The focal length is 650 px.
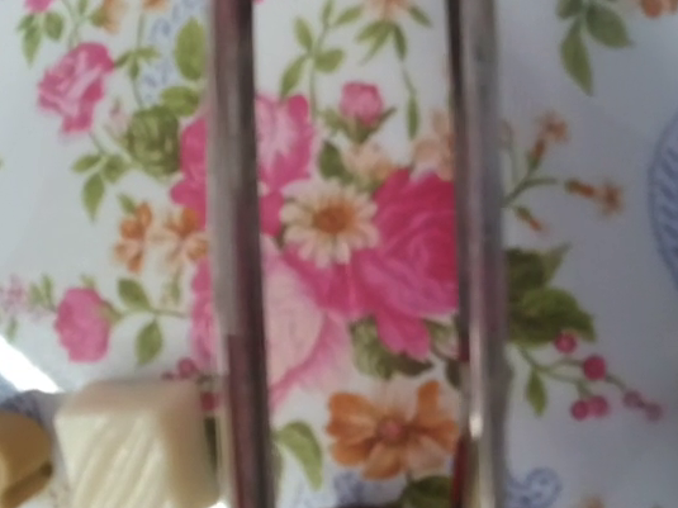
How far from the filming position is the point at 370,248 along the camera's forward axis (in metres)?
0.117

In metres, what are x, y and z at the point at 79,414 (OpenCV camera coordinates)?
(-0.048, 0.030, 0.114)

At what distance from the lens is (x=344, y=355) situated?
0.118 metres

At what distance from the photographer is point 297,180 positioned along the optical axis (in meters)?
0.119

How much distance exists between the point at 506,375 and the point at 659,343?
0.092 feet

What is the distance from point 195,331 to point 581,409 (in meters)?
0.074

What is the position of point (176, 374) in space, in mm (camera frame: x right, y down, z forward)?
(-32, 24, 125)

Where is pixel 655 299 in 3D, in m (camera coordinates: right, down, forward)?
(0.056, 0.008, 0.107)

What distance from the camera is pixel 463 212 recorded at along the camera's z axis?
11.3 cm

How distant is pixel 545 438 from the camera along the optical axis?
112 millimetres

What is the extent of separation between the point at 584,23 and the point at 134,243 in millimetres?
95

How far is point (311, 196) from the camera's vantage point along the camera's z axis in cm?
11.8

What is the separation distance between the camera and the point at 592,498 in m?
0.110

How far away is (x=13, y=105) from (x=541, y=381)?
12.3 cm

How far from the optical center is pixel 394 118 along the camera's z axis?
11.5 cm

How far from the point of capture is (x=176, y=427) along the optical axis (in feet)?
0.372

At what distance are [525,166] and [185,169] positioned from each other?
6.4cm

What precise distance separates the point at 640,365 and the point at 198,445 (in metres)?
0.083

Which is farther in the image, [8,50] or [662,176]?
[8,50]
